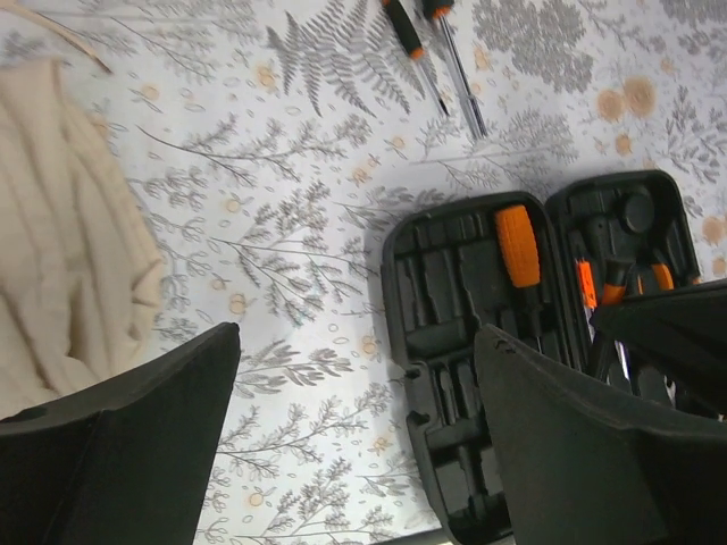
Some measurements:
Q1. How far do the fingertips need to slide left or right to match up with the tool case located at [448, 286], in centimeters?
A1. 6.4 centimeters to the right.

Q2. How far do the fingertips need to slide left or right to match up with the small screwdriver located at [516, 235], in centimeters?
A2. 11.9 centimeters to the right.

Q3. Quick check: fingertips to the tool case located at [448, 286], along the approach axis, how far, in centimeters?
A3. 12.1 centimeters.

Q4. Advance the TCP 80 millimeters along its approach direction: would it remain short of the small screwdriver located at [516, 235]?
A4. Yes.

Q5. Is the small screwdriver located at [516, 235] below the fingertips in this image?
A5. No.

